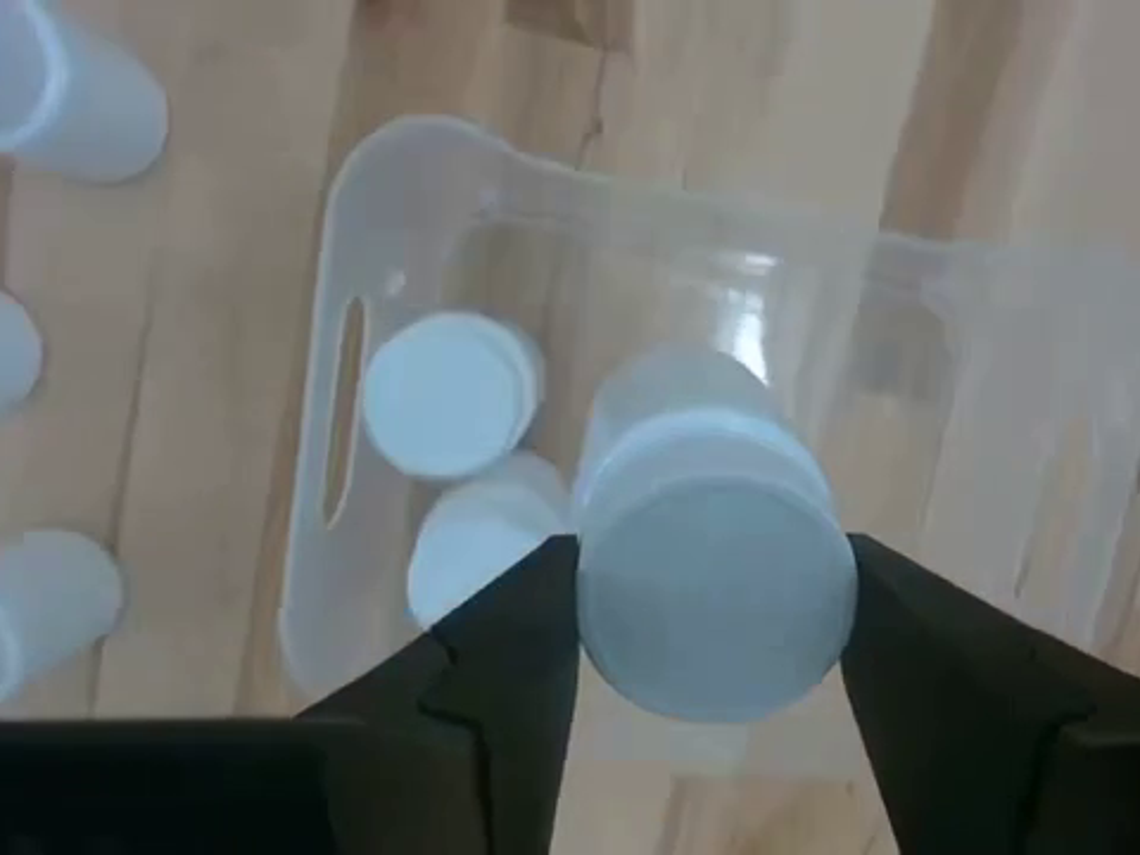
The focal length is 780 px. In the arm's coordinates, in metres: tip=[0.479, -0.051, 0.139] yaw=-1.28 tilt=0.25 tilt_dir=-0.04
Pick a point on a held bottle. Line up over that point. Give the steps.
Held bottle: pixel (708, 571)
Going straight down, the gripper lands at: (706, 567)
Offset right in the picture ≈ -0.002 m
Offset up in the picture ≈ 0.004 m
Picture right, in the arm's axes = (cos(yaw), sin(yaw)) = (cos(-1.28), sin(-1.28)) = (0.287, -0.958)
Picture up, in the arm's axes = (-sin(yaw), cos(yaw)) = (0.958, 0.287)
Move = offset right × picture right + offset up × picture up = -0.002 × (0.287, -0.958) + 0.004 × (0.958, 0.287) = (0.003, 0.003) m
Target = tip + move = (0.479, -0.051) + (0.003, 0.003) = (0.482, -0.048) m
Distance to move = √(0.003² + 0.003²) = 0.004 m
Already lined up (within 0.02 m)? 0.004 < 0.02, so yes
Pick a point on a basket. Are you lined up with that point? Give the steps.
Basket: pixel (1107, 452)
Going straight down, the gripper lands at: (706, 567)
Offset right in the picture ≈ 0.172 m
Offset up in the picture ≈ -0.007 m, ignoring height (the point only appears above the landing spot because of the viewpoint)
Picture right, in the arm's axes = (cos(yaw), sin(yaw)) = (cos(-1.28), sin(-1.28)) = (0.287, -0.958)
Picture up, in the arm's axes = (-sin(yaw), cos(yaw)) = (0.958, 0.287)
Move = offset right × picture right + offset up × picture up = 0.172 × (0.287, -0.958) + (-0.007) × (0.958, 0.287) = (0.043, -0.167) m
Target = tip + move = (0.479, -0.051) + (0.043, -0.167) = (0.522, -0.218) m
Distance to move = √(0.043² + (-0.167)²) = 0.172 m
Lined up (within 0.02 m)? 0.172 ≥ 0.02, so no
